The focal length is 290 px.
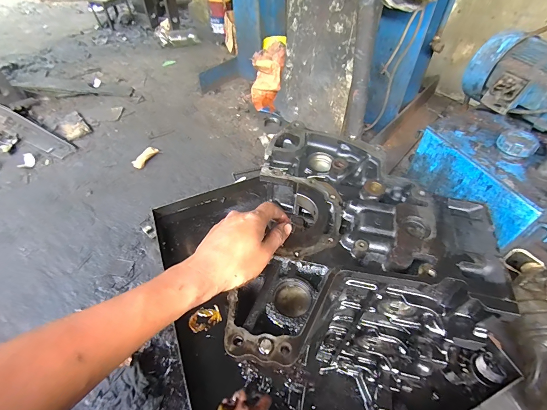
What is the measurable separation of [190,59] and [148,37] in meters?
0.468

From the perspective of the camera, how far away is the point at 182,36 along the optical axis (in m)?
1.959

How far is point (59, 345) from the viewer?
203 mm

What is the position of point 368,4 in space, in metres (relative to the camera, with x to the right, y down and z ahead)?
(0.245, -0.519, 0.761)

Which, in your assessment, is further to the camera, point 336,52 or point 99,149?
point 99,149

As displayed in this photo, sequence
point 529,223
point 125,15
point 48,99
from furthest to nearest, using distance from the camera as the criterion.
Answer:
point 125,15 > point 48,99 > point 529,223

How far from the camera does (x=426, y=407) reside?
2.099 feet

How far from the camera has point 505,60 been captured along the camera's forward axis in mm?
778

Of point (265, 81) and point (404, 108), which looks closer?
point (404, 108)

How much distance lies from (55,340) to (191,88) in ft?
5.147

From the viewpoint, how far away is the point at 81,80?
5.347 ft

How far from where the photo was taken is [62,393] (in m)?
0.199

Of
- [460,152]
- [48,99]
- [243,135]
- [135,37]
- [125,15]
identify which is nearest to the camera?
[460,152]

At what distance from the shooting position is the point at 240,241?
1.016 ft

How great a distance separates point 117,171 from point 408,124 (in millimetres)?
1271

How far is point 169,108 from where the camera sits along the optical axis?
1.444 m

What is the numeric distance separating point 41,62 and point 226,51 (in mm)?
1124

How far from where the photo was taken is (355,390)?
2.168 ft

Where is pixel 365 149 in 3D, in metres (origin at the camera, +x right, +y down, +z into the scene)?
(0.150, -0.091, 0.479)

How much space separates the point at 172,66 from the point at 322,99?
1115 mm

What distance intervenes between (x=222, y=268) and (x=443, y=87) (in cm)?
166.4

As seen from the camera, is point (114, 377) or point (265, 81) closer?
point (114, 377)

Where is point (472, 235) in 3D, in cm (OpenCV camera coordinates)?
(25.1, 3.9, 37.1)
